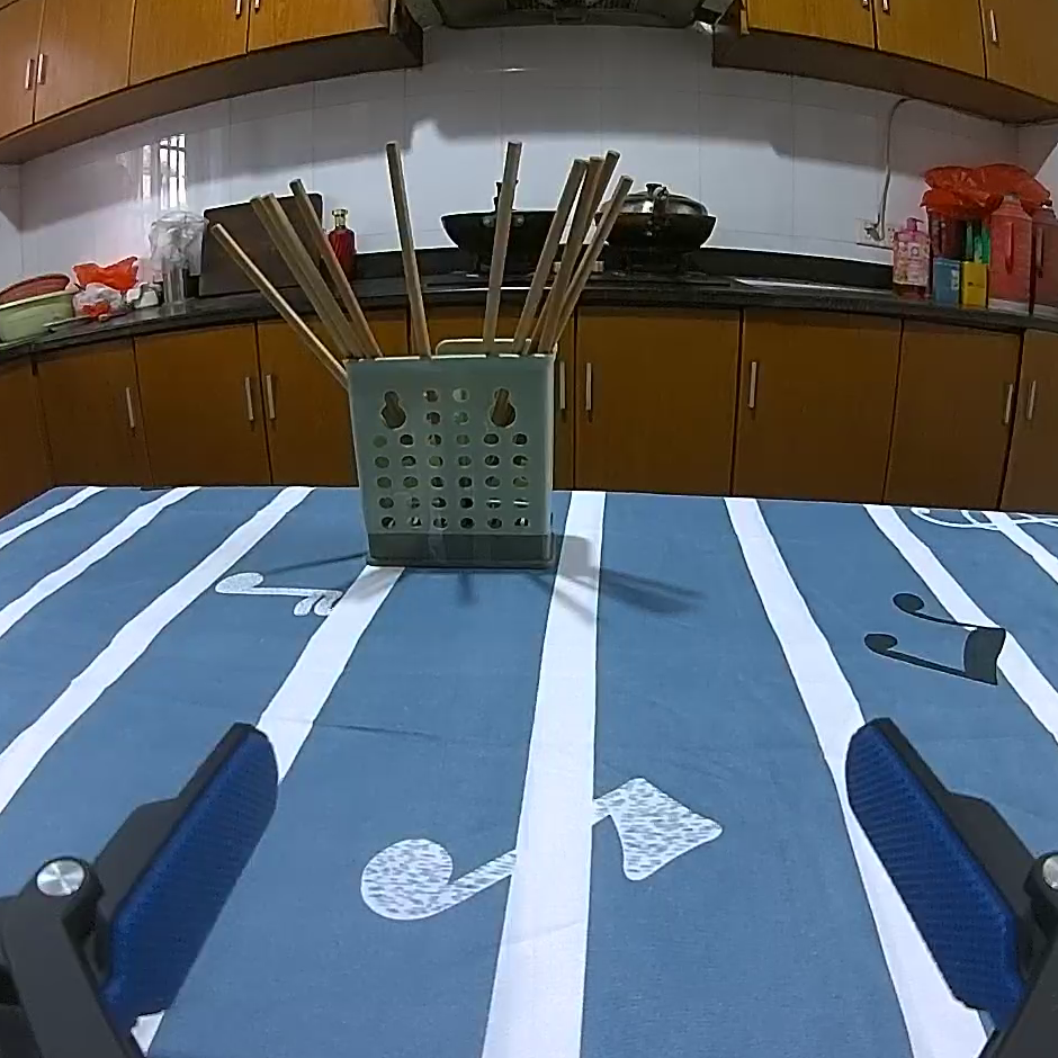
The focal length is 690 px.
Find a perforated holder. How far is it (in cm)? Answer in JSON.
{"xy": [450, 432], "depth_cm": 42.8}
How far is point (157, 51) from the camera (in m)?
1.343
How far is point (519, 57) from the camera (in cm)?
172.3
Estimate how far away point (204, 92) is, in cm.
161.3
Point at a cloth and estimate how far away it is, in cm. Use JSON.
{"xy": [456, 991], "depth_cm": 18.1}
